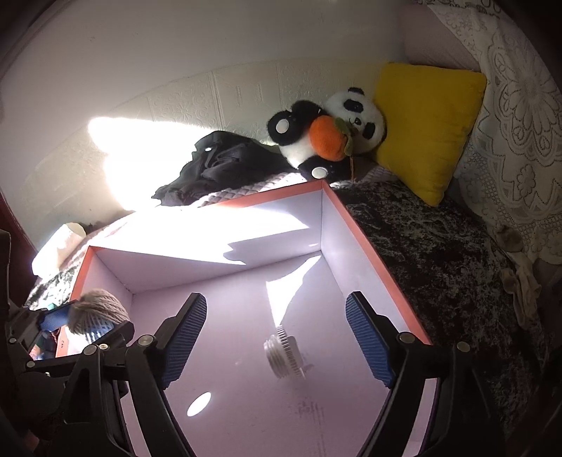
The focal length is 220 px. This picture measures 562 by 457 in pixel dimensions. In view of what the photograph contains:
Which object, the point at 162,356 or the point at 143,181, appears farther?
the point at 143,181

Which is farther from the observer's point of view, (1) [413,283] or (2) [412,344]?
(1) [413,283]

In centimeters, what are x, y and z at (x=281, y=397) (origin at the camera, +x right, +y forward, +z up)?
(0.6, 19.2, -17.6)

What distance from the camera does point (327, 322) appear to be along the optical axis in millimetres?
253

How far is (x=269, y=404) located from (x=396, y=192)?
0.498 metres

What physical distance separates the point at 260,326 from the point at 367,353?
0.672 feet

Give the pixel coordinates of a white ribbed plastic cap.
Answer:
[283, 355]

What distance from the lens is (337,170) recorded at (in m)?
0.479

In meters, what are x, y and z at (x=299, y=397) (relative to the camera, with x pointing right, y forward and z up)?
(0.026, 0.189, -0.175)

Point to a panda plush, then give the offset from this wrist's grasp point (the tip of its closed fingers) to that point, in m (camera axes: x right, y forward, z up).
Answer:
[331, 137], offset (0.114, 0.277, 0.246)

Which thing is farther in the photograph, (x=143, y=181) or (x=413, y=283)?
(x=143, y=181)

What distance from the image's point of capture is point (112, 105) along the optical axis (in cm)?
39.2

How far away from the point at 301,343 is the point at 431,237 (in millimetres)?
320

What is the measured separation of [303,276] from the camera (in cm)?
31.2

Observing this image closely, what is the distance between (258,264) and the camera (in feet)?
1.093

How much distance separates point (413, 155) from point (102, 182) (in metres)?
0.914

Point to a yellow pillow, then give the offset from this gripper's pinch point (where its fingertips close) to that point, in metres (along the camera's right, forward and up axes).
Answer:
[424, 126], offset (0.362, 0.252, 0.311)

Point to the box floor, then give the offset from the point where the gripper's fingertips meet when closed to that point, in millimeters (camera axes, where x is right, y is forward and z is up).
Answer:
(246,405), offset (-35, 59, -151)

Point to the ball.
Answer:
(98,309)

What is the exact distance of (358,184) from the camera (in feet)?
1.617

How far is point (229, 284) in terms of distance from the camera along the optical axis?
320mm

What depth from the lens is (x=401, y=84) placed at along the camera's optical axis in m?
0.420
